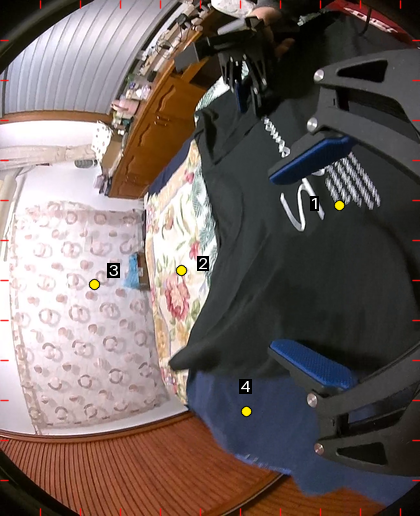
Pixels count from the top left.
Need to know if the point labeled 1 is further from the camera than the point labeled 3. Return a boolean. False
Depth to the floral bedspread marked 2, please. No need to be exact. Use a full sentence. Seen from the camera, the floral bedspread marked 2 lies at a depth of 98 cm.
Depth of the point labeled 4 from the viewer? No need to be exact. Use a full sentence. The camera depth at the point labeled 4 is 14 cm.
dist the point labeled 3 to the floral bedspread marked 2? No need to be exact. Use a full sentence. A straight line from the point labeled 3 to the floral bedspread marked 2 would be 120 cm long.
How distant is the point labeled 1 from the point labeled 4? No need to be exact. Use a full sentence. As the crow flies, the point labeled 4 to the point labeled 1 is 21 cm.
